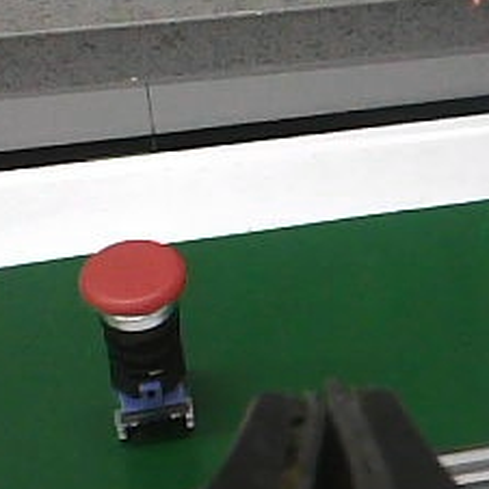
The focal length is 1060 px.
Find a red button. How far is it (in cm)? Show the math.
Pixel: (130, 278)
Edges: (81, 278), (184, 278)
Size in pixels = 184 − 81 = 103 px
Actual size ≈ 3.7 cm
Distance = focal length × actual size / size in pixels = 1060 × 3.7 / 103 = 38.1 cm
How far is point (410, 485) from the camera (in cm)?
9.4
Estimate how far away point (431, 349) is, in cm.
45.0
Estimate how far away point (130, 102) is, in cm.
67.3
